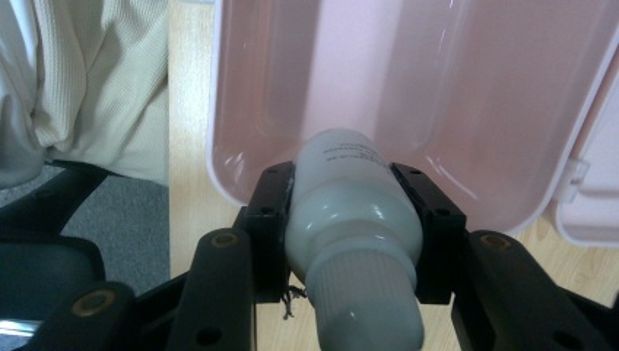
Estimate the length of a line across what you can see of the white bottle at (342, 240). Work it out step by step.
Physical span ≈ 3.2 cm
Opposite edges: (286, 241), (421, 239)
Apparent span = √((421 - 286)² + (241 - 239)²) = 135 px
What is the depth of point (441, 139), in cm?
25.3
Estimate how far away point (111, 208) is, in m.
0.932
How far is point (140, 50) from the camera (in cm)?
25.9
